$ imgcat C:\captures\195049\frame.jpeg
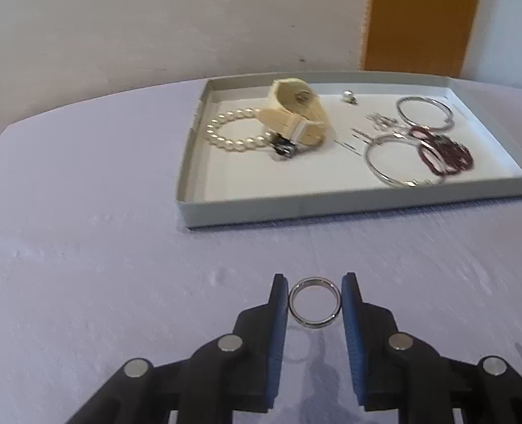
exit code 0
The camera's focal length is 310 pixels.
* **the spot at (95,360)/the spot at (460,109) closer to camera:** the spot at (95,360)
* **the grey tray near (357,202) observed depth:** 7.9 inches
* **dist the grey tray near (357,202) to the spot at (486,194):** 4.5 inches
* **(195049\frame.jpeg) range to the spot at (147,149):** 11.4 inches
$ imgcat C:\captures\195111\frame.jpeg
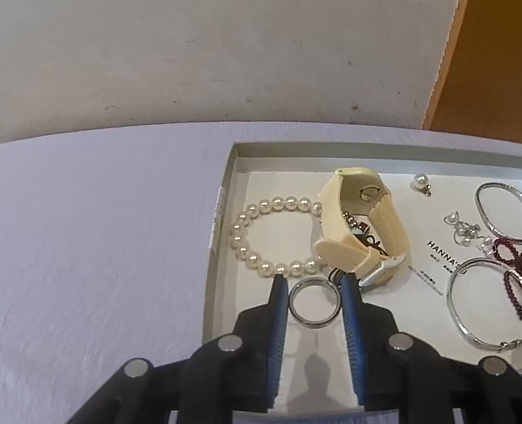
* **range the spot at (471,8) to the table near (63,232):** 16.0 inches
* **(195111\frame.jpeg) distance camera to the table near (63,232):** 8.7 inches
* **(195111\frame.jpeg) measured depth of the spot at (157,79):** 11.6 inches
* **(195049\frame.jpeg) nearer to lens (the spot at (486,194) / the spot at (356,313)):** the spot at (356,313)
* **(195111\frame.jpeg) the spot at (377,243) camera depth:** 7.6 inches
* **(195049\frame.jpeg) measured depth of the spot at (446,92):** 12.7 inches
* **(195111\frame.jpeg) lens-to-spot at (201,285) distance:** 7.5 inches
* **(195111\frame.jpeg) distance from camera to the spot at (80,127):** 13.4 inches
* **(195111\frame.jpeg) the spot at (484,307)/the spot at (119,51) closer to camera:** the spot at (484,307)
